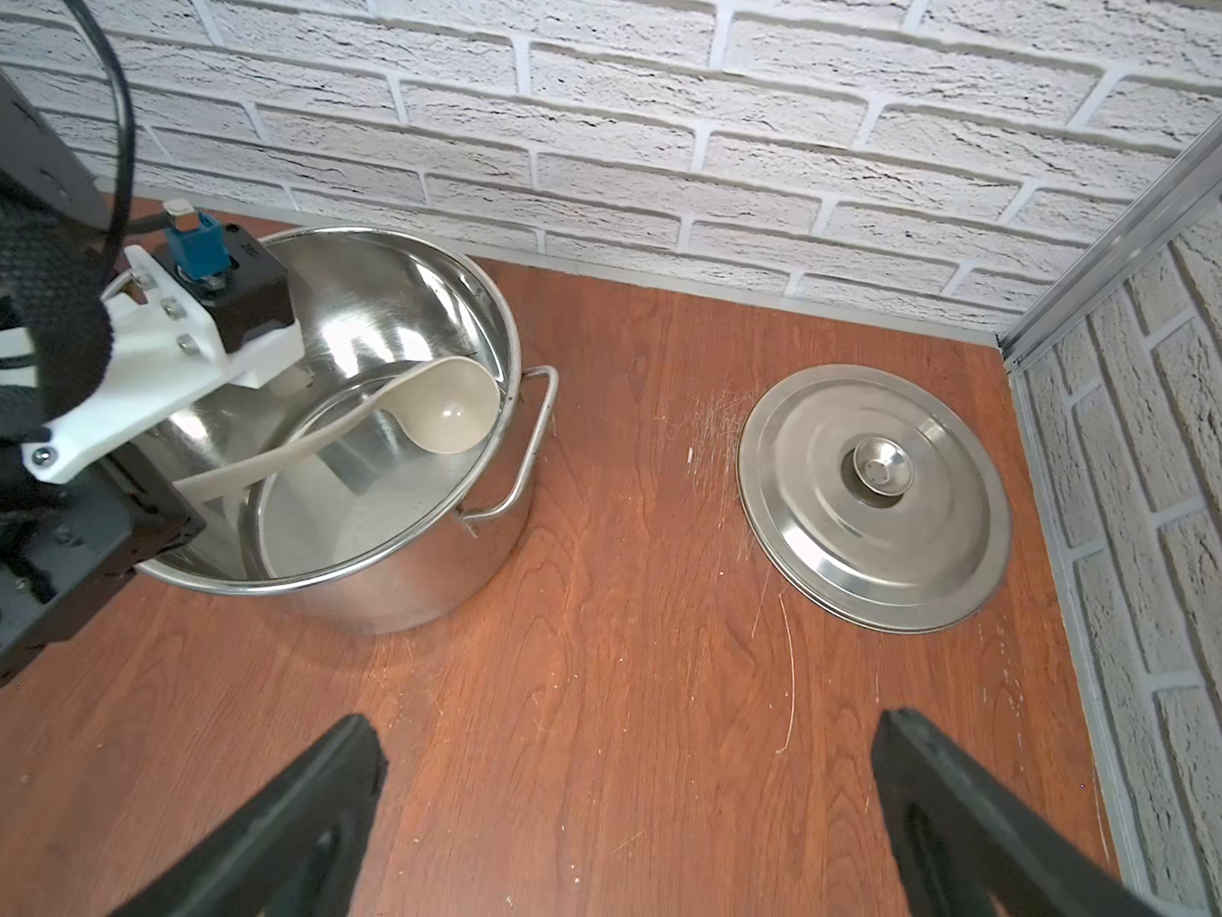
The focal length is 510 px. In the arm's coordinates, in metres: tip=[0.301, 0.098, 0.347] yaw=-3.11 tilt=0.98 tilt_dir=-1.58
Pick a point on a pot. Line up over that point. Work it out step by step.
Pot: at (415, 588)
Where the gripper would land: (604, 761)
Error right in the image: about -0.129 m
Error up in the image: about 0.090 m
Image right, in the arm's axes = (cos(yaw), sin(yaw)) = (cos(-3.11), sin(-3.11)) = (-1.000, -0.032)
Image up, in the arm's axes = (-sin(yaw), cos(yaw)) = (0.032, -1.000)
Move = error right * image right + error up * image up = -0.129 * (-1.000, -0.032) + 0.090 * (0.032, -1.000) = (0.132, -0.086) m
Goal = tip + move = (0.301, 0.098) + (0.132, -0.086) = (0.433, 0.012) m
Distance to move = sqrt(0.132^2 + (-0.086)^2) = 0.158 m
Lined up already (within 0.02 m)? 0.158 >= 0.02, so no
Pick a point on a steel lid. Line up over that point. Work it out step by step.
Steel lid: at (875, 497)
Where the gripper would land: (604, 761)
Error right in the image: about 0.247 m
Error up in the image: about 0.202 m
Image right, in the arm's axes = (cos(yaw), sin(yaw)) = (cos(-3.11), sin(-3.11)) = (-1.000, -0.032)
Image up, in the arm's axes = (-sin(yaw), cos(yaw)) = (0.032, -1.000)
Move = error right * image right + error up * image up = 0.247 * (-1.000, -0.032) + 0.202 * (0.032, -1.000) = (-0.241, -0.210) m
Goal = tip + move = (0.301, 0.098) + (-0.241, -0.210) = (0.060, -0.112) m
Distance to move = sqrt((-0.241)^2 + (-0.210)^2) = 0.320 m
Lined up already (within 0.02 m)? 0.320 >= 0.02, so no
